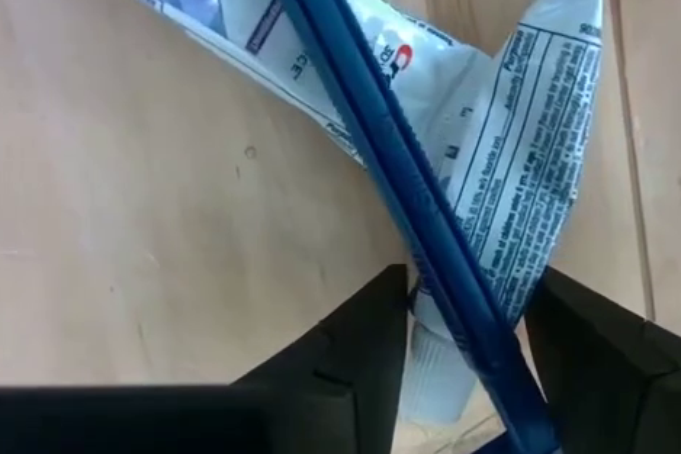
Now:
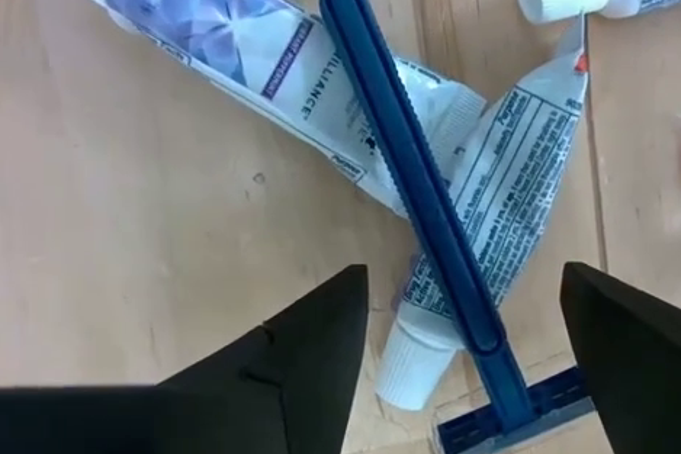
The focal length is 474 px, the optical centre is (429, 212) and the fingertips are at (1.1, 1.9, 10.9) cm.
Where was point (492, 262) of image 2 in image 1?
[519, 237]
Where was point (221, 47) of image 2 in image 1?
out of view
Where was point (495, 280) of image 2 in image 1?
[525, 258]
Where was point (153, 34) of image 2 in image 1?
out of view
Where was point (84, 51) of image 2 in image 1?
[53, 5]
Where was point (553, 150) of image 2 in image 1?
[573, 90]
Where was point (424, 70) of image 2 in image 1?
[434, 30]
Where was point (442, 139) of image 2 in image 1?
[452, 105]
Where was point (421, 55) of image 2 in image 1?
[430, 13]
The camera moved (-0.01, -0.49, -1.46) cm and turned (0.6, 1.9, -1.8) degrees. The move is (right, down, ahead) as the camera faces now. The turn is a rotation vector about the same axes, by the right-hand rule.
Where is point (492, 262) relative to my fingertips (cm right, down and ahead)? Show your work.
Match in image 1: (519, 237)
Lens distortion: small
With the camera's turn undone = (519, 237) rotated by (-0.6, -1.9, 1.8) degrees = (502, 244)
Disparity in y = 244 - 262 = -18 px
Pixels from centre = 244 - 212 = 32 px
Depth = (focal length * move down - pixels from centre * move ahead) / disparity = (474 * (-0.49) - 32 * (-1.46)) / (-18) = (-232.26 - (-46.72)) / (-18) = -185.54 / (-18) = 10.3 cm
Right of the camera = (x - centre x) * depth / focal length = (492 - 429) * 10.3 / 474 = 1.4 cm
Down from the camera = (y - centre y) * depth / focal length = (262 - 212) * 10.3 / 474 = 1.1 cm
From the fingertips = (right, down, depth) - fingertips = (1.4, 1.1, 10.3) - (1.1, 1.9, 10.9) = (0.3, -0.8, -0.6) cm
Is that point where the fingertips would close? yes
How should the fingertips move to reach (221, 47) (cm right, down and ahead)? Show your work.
Match in image 1: out of view, so can't triangulate
Estimated depth ≈ 9.6 cm
Right of the camera = (x - centre x) * depth / focal length = (221 - 429) * 9.6 / 474 = -4.2 cm
Down from the camera = (y - centre y) * depth / focal length = (47 - 212) * 9.6 / 474 = -3.3 cm
From the fingertips = (right, down, depth) - fingertips = (-4.2, -3.3, 9.6) - (1.1, 1.9, 10.9) = (-5.3, -5.2, -1.3) cm
Is that point where the fingertips would close? no
